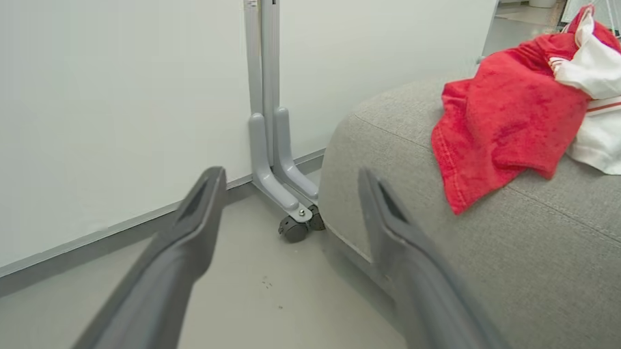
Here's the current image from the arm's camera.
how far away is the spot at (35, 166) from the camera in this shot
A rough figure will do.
20 in or so.
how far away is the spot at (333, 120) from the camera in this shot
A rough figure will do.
37 in or so.
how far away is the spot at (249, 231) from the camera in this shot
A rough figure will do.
30 in or so.
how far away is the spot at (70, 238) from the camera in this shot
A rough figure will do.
24 in or so.
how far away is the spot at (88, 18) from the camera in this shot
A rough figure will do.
19 in or so.
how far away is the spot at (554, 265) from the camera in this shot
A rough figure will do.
14 in or so.
